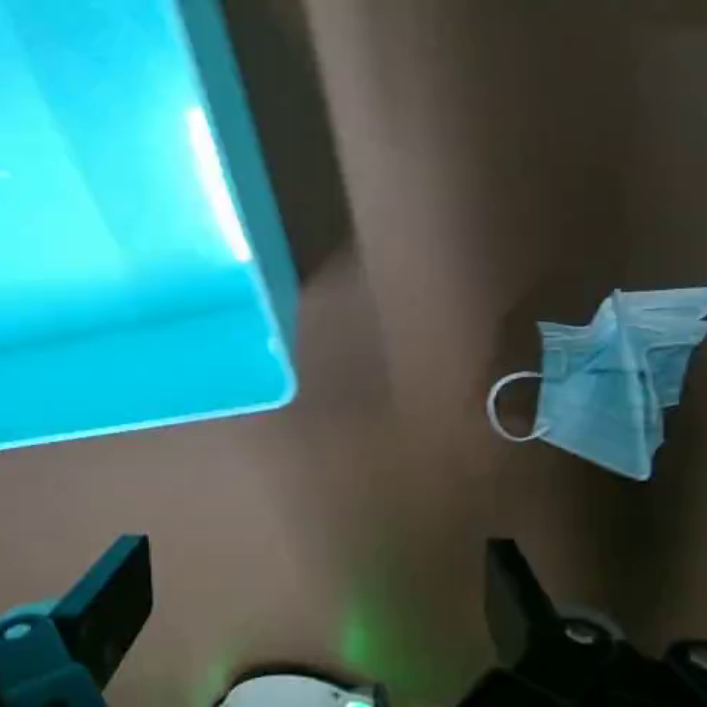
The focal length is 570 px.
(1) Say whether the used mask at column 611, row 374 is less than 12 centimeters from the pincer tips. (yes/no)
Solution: No.
